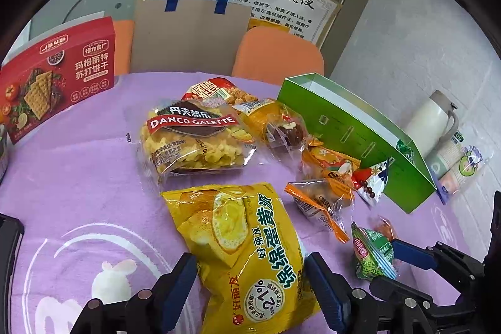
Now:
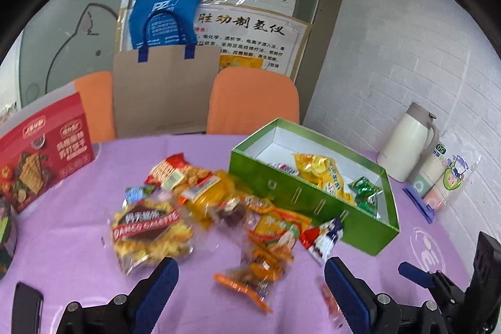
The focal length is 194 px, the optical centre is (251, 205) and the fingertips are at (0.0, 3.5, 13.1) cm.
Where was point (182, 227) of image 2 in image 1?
[241, 131]
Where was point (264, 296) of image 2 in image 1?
[339, 219]
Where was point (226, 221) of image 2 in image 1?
[286, 139]
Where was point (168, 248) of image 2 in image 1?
[225, 148]
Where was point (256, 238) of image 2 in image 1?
[318, 162]
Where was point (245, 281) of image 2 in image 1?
[318, 198]
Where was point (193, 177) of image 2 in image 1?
[240, 99]
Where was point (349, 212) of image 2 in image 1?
[395, 160]
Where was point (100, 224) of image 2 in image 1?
[120, 137]
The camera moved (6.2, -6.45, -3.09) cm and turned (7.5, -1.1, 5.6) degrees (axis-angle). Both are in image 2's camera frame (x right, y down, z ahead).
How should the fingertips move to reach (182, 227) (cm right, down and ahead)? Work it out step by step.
Match in image 1: (241, 131)
Lens distortion: too large to triangulate
Estimated depth ≈ 19.5 cm
Right of the camera ≈ -7.3 cm
Down from the camera ≈ 2.4 cm
Offset = (right, down, depth) - fingertips = (-7.3, 2.4, 19.5) - (0.0, 3.5, 13.1) = (-7.3, -1.1, 6.4) cm
Is that point where the fingertips would close? no
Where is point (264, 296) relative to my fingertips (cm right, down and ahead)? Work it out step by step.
Match in image 1: (339, 219)
Lens distortion: small
With the camera's turn undone = (339, 219) rotated by (-7.5, 1.1, -5.6) degrees = (347, 236)
Parallax in x = 347 - 264 = 83 px
Pixels from centre = 347 - 251 = 96 px
Depth = (focal length × move right - pixels from centre × move ahead) / parallax = (194 × 6.2 - 96 × (-3.09)) / 83 = (1202.8 - (-296.64)) / 83 = 1499.44 / 83 = 18.1 cm
Right of the camera ≈ 1.4 cm
Down from the camera ≈ 9.3 cm
Offset = (right, down, depth) - fingertips = (1.4, 9.3, 18.1) - (0.0, 3.5, 13.1) = (1.4, 5.8, 5.0) cm
Is that point where the fingertips would close? no
